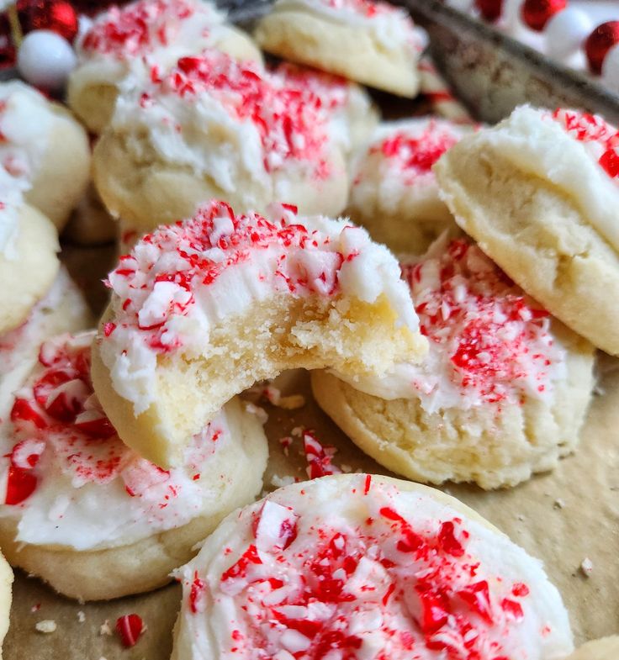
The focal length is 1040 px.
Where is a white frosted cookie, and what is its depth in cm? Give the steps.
Location: (241, 317)
Edges: (92, 367), (398, 266)
Apparent span = sqrt((398 - 92)**2 + (367 - 266)**2) = 322 px
Real span ~ 5.3 cm
Distance from the camera = focal length * real span / apparent span = 1040 * 5.3 / 322 = 17.1 cm
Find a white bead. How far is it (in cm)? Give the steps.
Location: (45, 59)
Edges: (29, 32), (61, 87)
Apparent span = sqrt((61 - 29)**2 + (87 - 32)**2) = 64 px
Real span ~ 1.5 cm
Distance from the camera = focal length * real span / apparent span = 1040 * 1.5 / 64 = 24.4 cm
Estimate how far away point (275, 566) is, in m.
0.169
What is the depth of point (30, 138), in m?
0.225
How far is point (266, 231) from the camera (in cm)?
17.7
